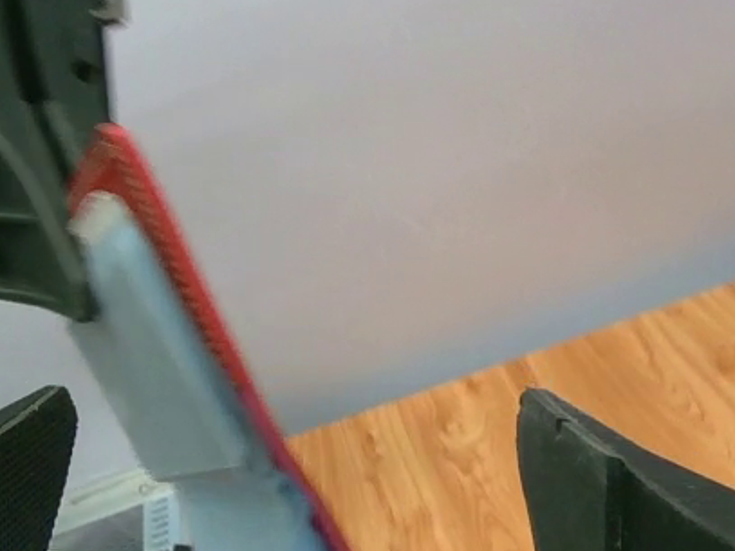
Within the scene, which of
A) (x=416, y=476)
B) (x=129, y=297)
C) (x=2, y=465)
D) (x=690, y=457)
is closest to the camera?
(x=2, y=465)

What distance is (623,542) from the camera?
0.098 m

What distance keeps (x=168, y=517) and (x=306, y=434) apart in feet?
0.530

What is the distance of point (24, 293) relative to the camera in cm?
21.5

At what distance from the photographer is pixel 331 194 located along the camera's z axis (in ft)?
2.378

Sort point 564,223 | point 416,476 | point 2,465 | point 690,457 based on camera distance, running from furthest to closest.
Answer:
point 564,223, point 416,476, point 690,457, point 2,465

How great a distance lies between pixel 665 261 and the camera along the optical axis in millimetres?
849

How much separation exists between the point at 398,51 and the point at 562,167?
20.5cm

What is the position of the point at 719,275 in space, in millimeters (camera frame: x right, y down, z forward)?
(387, 1, 876)

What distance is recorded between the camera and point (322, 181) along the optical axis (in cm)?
71.7

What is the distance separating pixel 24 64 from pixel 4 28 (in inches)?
0.48

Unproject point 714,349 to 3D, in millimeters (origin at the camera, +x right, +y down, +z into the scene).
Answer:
(332, 72, 760)

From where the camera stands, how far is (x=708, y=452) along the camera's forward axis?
0.664m

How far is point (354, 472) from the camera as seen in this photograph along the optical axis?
74.8cm

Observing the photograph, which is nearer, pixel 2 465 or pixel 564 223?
pixel 2 465

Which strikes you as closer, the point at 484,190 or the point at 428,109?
the point at 428,109

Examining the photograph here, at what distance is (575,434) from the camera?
0.119 meters

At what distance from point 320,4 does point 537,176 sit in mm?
268

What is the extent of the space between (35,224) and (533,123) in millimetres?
600

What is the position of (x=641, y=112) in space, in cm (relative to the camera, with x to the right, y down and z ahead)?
(26.0, -15.4, 75.9)

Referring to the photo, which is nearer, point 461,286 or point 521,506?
point 521,506

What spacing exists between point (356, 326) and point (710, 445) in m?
0.344

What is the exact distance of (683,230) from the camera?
2.741 ft
